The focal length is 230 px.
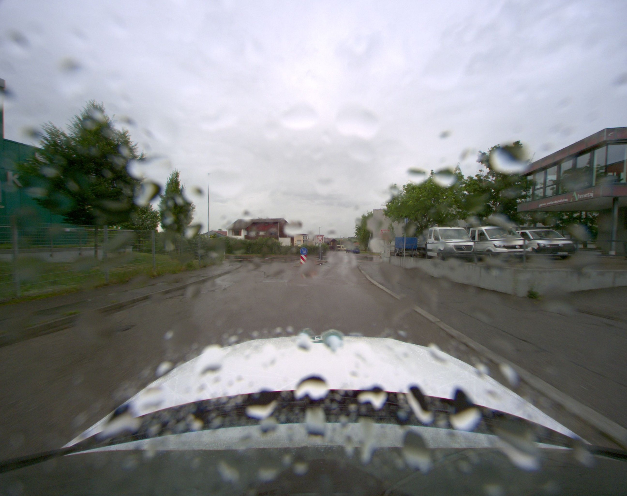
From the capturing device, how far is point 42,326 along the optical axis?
14.4 ft

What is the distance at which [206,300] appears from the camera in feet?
22.8

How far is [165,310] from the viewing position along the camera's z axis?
588cm

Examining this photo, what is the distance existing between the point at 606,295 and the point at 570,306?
2.34 ft

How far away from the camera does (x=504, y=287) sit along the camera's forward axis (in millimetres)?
6979

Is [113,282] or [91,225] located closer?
[113,282]

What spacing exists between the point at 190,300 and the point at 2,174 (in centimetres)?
1568

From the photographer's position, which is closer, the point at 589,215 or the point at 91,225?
the point at 91,225

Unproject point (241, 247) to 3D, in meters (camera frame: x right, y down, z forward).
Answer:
(-15.99, 0.21, 48.80)

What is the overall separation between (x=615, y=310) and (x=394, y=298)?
4.43 metres

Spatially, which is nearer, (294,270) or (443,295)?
(443,295)

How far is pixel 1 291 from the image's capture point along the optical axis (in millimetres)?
6320

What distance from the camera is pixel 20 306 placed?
553cm

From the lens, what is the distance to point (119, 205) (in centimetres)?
1106

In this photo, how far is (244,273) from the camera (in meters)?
13.8

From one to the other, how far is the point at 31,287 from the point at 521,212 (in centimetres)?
3178

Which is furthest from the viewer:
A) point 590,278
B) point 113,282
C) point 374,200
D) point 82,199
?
point 374,200

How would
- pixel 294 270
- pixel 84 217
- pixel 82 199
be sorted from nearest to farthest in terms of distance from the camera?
pixel 82 199 → pixel 84 217 → pixel 294 270

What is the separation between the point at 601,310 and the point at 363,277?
8132 millimetres

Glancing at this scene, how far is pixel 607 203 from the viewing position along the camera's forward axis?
51.9ft

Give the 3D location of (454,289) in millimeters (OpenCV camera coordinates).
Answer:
(4631, 1412, 7933)

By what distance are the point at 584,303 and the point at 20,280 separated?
15.4 m

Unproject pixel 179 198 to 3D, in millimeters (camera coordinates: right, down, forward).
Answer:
(-10021, -3410, 17034)
